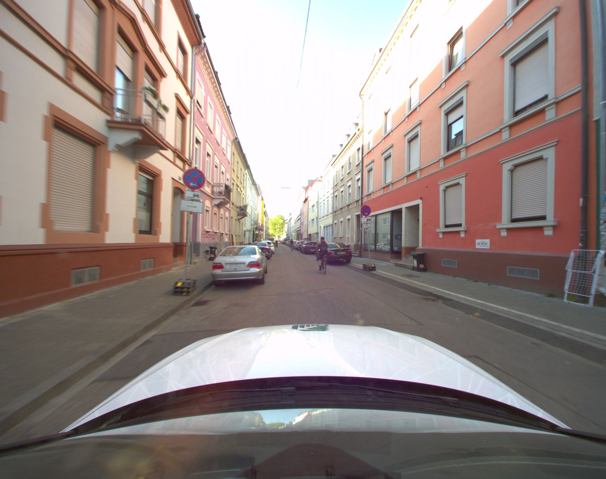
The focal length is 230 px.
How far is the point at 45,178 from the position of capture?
14.7 feet

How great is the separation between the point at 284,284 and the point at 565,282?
7.63m

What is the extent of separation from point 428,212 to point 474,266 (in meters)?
3.53

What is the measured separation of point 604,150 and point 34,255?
12.1 m

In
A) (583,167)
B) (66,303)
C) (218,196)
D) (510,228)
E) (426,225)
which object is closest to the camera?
(66,303)

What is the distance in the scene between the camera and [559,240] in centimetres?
598

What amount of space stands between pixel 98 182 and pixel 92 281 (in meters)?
2.52

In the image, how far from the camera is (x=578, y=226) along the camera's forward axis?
5506mm

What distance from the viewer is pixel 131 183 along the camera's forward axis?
7167 millimetres

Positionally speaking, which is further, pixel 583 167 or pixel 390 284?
pixel 390 284

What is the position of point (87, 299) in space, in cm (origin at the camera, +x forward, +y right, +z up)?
(522, -505, -139)

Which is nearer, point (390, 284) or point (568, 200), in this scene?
point (568, 200)

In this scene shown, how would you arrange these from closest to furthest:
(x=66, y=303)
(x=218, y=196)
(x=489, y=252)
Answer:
(x=66, y=303), (x=489, y=252), (x=218, y=196)

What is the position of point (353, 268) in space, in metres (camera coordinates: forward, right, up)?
(13.16, 2.71, -1.75)

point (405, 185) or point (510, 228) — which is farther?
point (405, 185)

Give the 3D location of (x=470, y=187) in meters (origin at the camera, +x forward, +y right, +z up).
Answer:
(8.72, 6.29, 1.91)

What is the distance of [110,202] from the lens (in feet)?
20.4

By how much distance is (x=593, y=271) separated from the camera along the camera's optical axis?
5156mm

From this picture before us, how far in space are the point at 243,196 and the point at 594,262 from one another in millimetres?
30961

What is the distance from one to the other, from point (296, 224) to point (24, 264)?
249 feet

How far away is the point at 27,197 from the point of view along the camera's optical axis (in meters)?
4.16

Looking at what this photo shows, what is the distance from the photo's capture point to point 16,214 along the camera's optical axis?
4.00 m

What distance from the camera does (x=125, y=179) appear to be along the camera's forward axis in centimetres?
686
